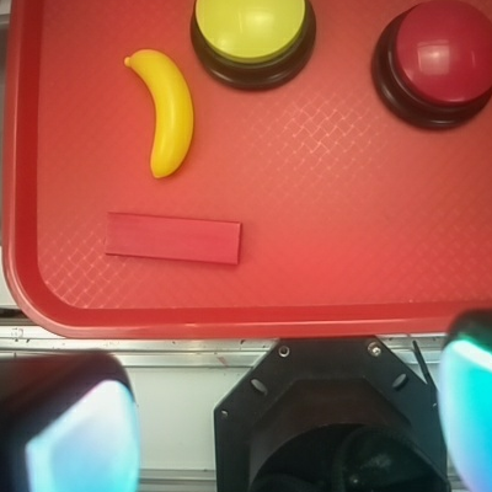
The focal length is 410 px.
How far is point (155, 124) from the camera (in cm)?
28.6
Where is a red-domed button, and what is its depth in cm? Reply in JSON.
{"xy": [448, 51], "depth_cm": 25.6}
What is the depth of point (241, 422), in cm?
27.3
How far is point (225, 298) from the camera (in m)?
0.284
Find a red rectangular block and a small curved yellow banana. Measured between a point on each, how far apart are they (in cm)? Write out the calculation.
Red rectangular block: pixel (174, 239), depth ≈ 27.6 cm
Small curved yellow banana: pixel (167, 113), depth ≈ 26.8 cm
Gap across the image ≈ 8.4 cm
Depth gap = 27.6 - 26.8 = 0.8 cm
Total distance = √(gap across the image² + depth gap²) = √(8.4² + 0.8²) = 8.4 cm
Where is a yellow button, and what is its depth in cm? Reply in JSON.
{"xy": [249, 6], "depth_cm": 25.1}
